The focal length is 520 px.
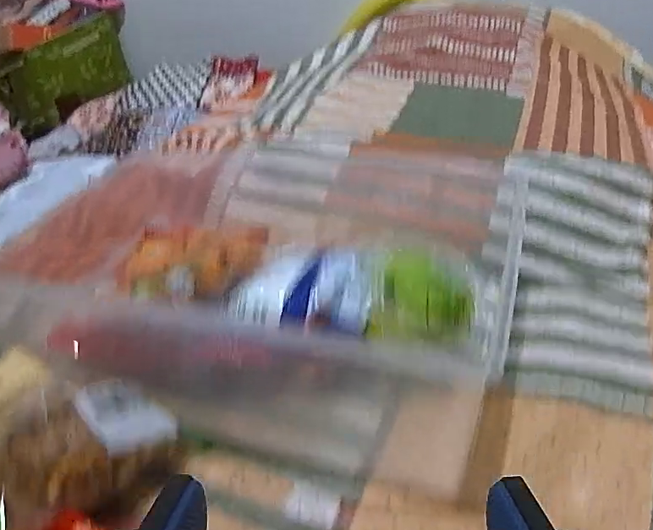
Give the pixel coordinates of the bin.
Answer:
(443, 382)

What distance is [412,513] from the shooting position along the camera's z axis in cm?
18.0

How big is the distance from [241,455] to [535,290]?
18.8 cm

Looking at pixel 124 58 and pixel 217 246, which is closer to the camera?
pixel 217 246

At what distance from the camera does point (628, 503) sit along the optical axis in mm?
167

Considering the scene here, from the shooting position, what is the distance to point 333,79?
1.784ft

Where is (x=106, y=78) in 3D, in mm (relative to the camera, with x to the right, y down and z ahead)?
(-758, -679, 1638)

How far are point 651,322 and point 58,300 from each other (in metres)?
0.299

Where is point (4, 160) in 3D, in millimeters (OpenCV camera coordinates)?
(-687, -256, 964)

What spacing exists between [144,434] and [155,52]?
1844 millimetres

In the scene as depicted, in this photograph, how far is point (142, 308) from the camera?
18.5cm

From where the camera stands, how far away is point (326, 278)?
0.783 feet

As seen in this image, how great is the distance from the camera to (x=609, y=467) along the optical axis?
18.2 cm

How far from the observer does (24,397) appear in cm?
19.9

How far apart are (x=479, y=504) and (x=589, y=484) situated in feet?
0.157

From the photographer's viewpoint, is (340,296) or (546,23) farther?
(546,23)

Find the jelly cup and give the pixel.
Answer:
(430, 302)

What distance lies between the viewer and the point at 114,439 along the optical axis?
18.1 centimetres

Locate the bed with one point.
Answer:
(302, 111)

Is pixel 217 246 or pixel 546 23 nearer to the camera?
pixel 217 246
